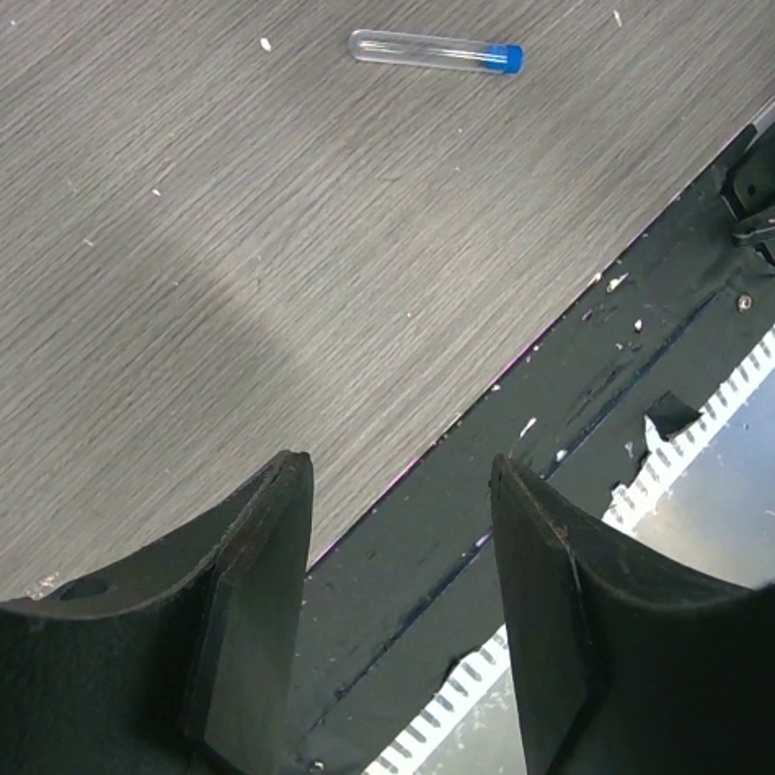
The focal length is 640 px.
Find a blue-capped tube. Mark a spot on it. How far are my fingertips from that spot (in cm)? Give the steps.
Where the fingertips would meet: pixel (399, 465), depth ≈ 14.9 cm
Blue-capped tube: pixel (367, 44), depth ≈ 29.0 cm
Forward = object depth - fingertip depth = 29.0 - 14.9 = 14.1 cm
Right of the fingertips ≈ -1.8 cm
Down from the fingertips ≈ -17.4 cm
Total distance = sqrt(forward^2 + right^2 + down^2) = sqrt(14.1^2 + (-1.8)^2 + (-17.4)^2) = 22.5 cm
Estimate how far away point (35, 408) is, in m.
0.264
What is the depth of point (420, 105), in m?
0.303
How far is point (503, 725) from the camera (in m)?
0.363
